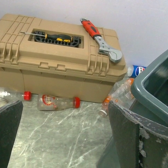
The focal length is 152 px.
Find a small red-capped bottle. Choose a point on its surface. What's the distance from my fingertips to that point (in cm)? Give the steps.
Where the fingertips would meet: at (64, 102), depth ~ 14.9 cm
Small red-capped bottle: at (57, 102), depth ~ 52.0 cm
Forward = object depth - fingertip depth = 52.0 - 14.9 = 37.1 cm
Right of the fingertips ~ -3.9 cm
Down from the fingertips ~ 4.3 cm
Straight-line distance = sqrt(forward**2 + right**2 + down**2) = sqrt(37.1**2 + (-3.9)**2 + 4.3**2) = 37.6 cm
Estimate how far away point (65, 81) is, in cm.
49.8
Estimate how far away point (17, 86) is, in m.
0.54
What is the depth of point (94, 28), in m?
0.51
